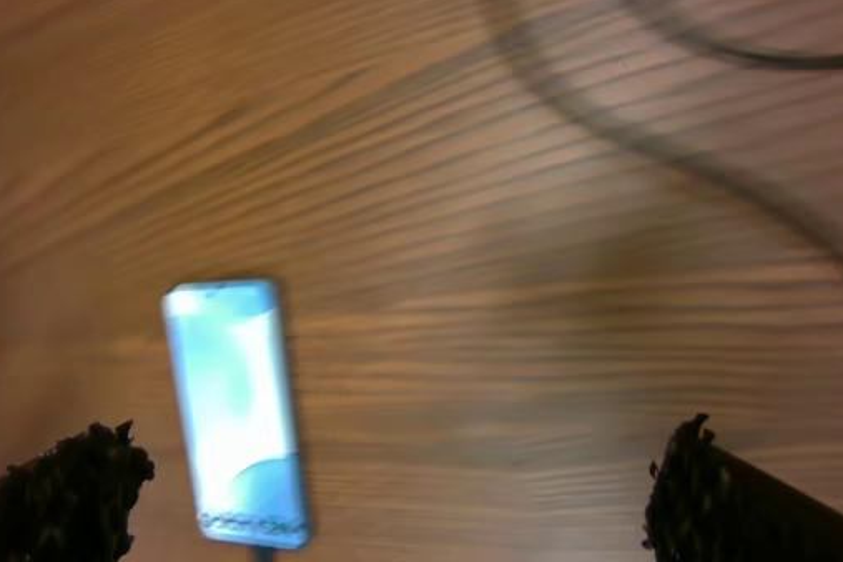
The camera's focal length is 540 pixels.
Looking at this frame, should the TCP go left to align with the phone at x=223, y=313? yes
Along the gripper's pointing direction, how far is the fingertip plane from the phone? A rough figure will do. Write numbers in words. one hundred ninety-three millimetres
